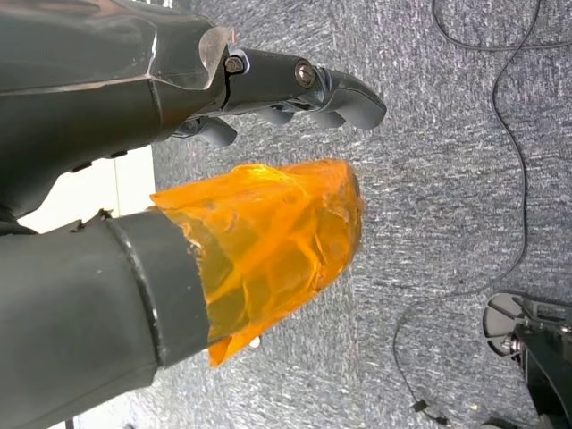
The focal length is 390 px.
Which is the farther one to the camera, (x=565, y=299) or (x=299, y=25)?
(x=299, y=25)

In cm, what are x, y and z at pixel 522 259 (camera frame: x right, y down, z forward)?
(34.4, 6.6, 56.0)

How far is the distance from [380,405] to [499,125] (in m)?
0.57

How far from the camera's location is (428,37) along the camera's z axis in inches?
24.56

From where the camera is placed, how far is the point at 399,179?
68.6 cm

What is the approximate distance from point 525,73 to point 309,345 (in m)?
0.67

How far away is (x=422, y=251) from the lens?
67.2 centimetres

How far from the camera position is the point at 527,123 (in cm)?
53.7

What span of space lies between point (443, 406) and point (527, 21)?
62.6 centimetres

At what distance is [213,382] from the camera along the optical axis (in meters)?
1.19

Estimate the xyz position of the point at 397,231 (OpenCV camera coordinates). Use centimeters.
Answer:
(20.2, 3.2, 70.2)

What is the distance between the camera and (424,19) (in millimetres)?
625

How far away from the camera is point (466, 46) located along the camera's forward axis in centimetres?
58.4

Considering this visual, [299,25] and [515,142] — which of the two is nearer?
[515,142]

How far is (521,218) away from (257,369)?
75.2 centimetres

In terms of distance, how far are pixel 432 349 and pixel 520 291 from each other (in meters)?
0.19

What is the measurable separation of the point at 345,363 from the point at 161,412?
3.214 ft

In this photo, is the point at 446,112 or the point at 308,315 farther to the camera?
the point at 308,315

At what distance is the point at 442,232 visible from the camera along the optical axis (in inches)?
25.23

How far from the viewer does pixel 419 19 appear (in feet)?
2.07

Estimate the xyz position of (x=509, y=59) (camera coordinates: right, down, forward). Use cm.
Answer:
(31.5, -21.8, 54.4)
